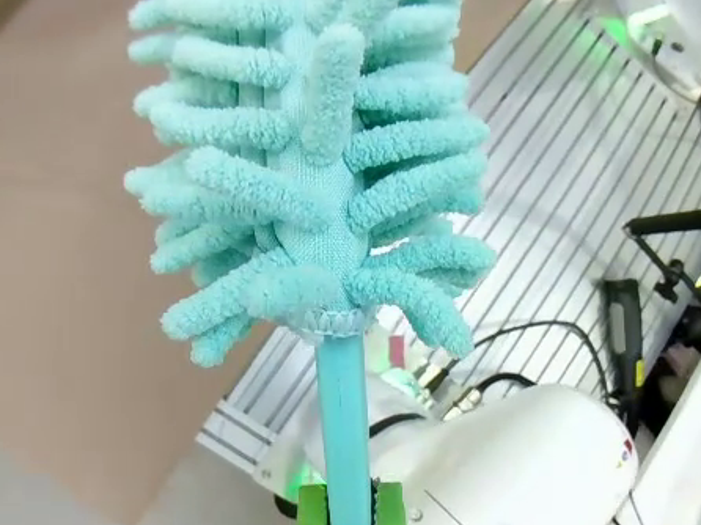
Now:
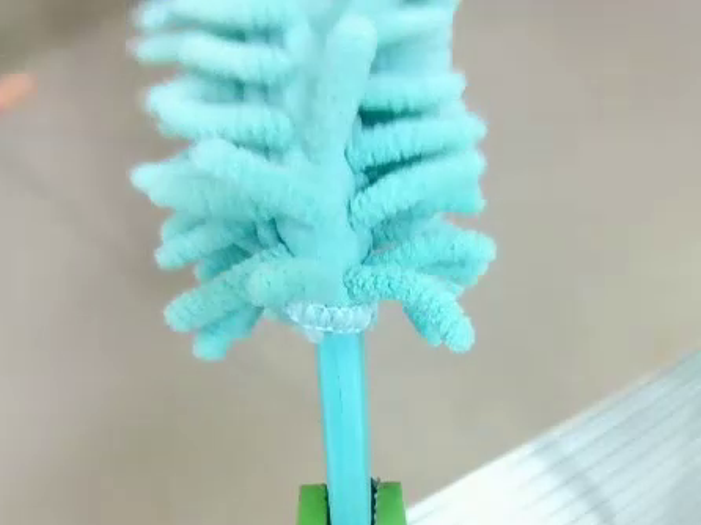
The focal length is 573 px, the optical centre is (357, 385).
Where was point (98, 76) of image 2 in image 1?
[46, 224]
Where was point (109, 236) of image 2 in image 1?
[59, 352]
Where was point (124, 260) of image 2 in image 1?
[71, 370]
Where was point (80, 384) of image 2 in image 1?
[41, 461]
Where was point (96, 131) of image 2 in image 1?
[47, 269]
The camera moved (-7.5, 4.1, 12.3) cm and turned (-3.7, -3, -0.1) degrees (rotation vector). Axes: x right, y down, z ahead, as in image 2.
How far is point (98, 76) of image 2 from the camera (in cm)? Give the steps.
Match in image 1: (46, 224)
Lens distortion: too large to triangulate
Estimated depth: about 32.9 cm
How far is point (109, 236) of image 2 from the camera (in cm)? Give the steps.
Match in image 1: (59, 352)
Lens distortion: too large to triangulate
Estimated depth: about 35.8 cm
